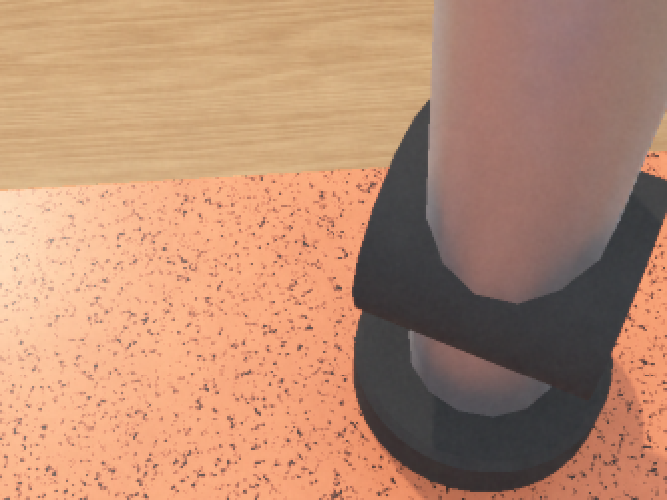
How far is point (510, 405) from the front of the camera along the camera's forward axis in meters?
0.552

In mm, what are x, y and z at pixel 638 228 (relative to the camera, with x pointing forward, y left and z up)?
(446, -117, 8)

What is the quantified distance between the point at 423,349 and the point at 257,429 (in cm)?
10.3

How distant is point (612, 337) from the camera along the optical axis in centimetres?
44.5

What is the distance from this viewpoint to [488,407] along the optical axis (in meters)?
0.550

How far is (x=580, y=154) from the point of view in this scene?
0.339 metres

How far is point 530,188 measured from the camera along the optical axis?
1.184 feet

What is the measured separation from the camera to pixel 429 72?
1.602 metres

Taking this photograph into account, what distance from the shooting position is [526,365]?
0.474 metres

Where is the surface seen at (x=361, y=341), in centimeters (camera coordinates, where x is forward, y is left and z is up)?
(58.0, -1.4, -4.6)

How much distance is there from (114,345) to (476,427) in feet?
0.647

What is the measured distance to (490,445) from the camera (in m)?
0.551

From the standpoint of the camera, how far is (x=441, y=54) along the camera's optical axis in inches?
13.26

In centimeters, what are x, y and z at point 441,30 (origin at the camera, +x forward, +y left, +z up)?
(32.7, -3.0, 6.2)
